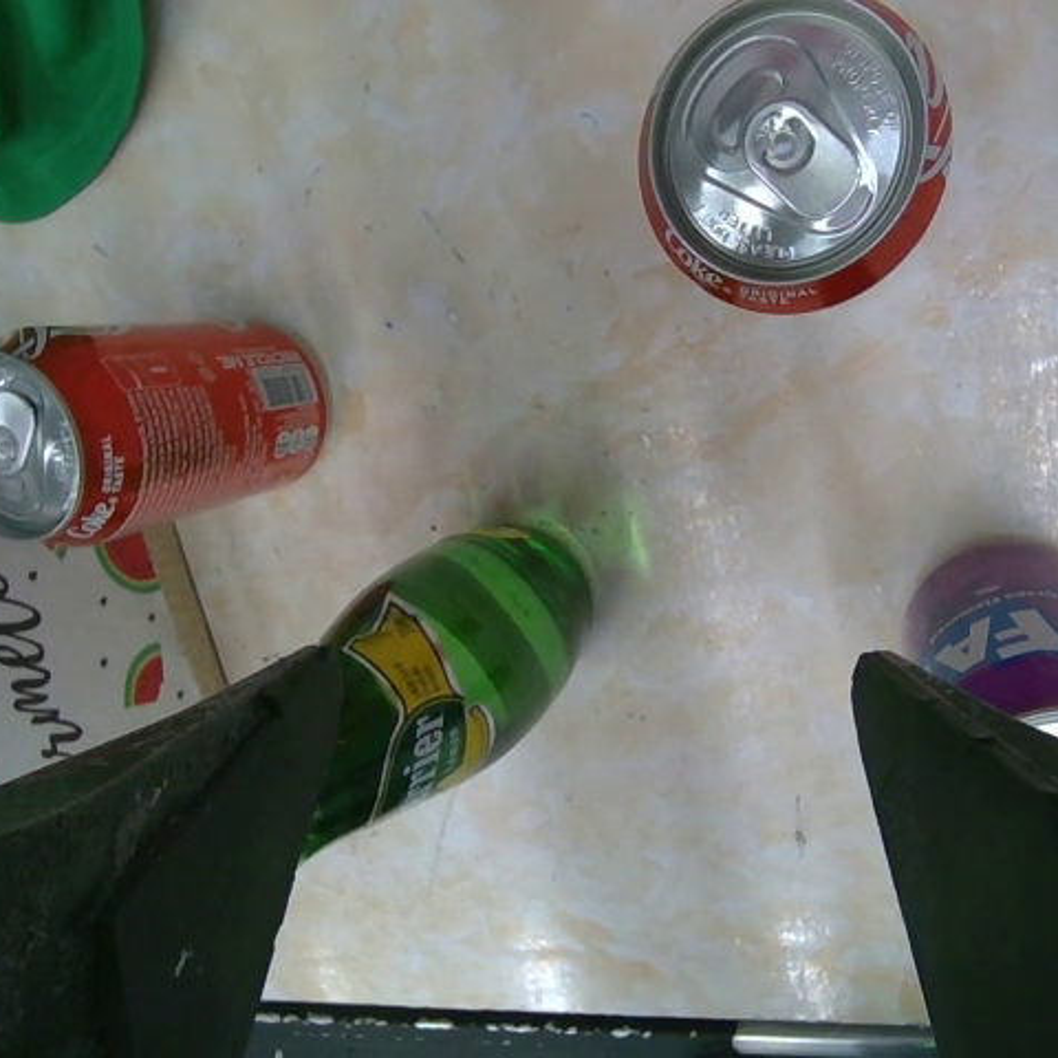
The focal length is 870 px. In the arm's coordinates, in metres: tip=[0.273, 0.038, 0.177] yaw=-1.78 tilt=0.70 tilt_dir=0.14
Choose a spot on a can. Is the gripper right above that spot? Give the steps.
Can: pixel (799, 122)
Going straight down, the gripper lands at: (733, 494)
Gap right in the image ≈ 0.026 m
Gap up in the image ≈ 0.094 m
Image right, in the arm's axes = (cos(yaw), sin(yaw)) = (cos(-1.78), sin(-1.78)) = (-0.208, -0.978)
Image up, in the arm's axes = (-sin(yaw), cos(yaw)) = (0.978, -0.208)
Move = gap right × image right + gap up × image up = 0.026 × (-0.208, -0.978) + 0.094 × (0.978, -0.208) = (0.087, -0.045) m
New position = tip + move = (0.273, 0.038) + (0.087, -0.045) = (0.360, -0.007) m
Length of the move = √(0.087² + (-0.045)²) = 0.098 m
Lined up (within 0.02 m)? 0.098 ≥ 0.02, so no
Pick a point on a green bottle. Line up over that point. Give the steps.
Green bottle: pixel (459, 644)
Going straight down, the gripper lands at: (733, 494)
Gap right in the image ≈ -0.059 m
Gap up in the image ≈ -0.029 m
Image right, in the arm's axes = (cos(yaw), sin(yaw)) = (cos(-1.78), sin(-1.78)) = (-0.208, -0.978)
Image up, in the arm's axes = (-sin(yaw), cos(yaw)) = (0.978, -0.208)
Move = gap right × image right + gap up × image up = -0.059 × (-0.208, -0.978) + (-0.029) × (0.978, -0.208) = (-0.016, 0.064) m
New position = tip + move = (0.273, 0.038) + (-0.016, 0.064) = (0.257, 0.102) m
Length of the move = √((-0.016)² + 0.064²) = 0.066 m
Lined up before moving (within 0.02 m)? 0.066 ≥ 0.02, so no
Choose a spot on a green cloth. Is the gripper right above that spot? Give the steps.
Green cloth: pixel (25, 82)
Going straight down, the gripper lands at: (733, 494)
Gap right in the image ≈ -0.267 m
Gap up in the image ≈ 0.145 m
Image right, in the arm's axes = (cos(yaw), sin(yaw)) = (cos(-1.78), sin(-1.78)) = (-0.208, -0.978)
Image up, in the arm's axes = (-sin(yaw), cos(yaw)) = (0.978, -0.208)
Move = gap right × image right + gap up × image up = -0.267 × (-0.208, -0.978) + 0.145 × (0.978, -0.208) = (0.197, 0.231) m
New position = tip + move = (0.273, 0.038) + (0.197, 0.231) = (0.470, 0.269) m
Length of the move = √(0.197² + 0.231²) = 0.304 m
Lined up (within 0.02 m)? 0.304 ≥ 0.02, so no
